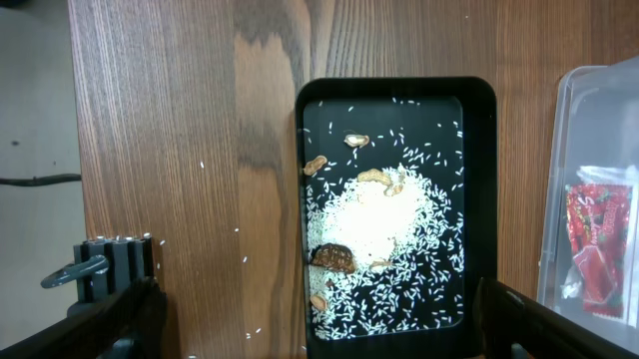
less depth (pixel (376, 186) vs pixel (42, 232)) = pixel (376, 186)
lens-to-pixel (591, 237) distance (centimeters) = 33.7
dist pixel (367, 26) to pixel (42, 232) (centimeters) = 123.7
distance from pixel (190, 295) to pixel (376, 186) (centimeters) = 21.6
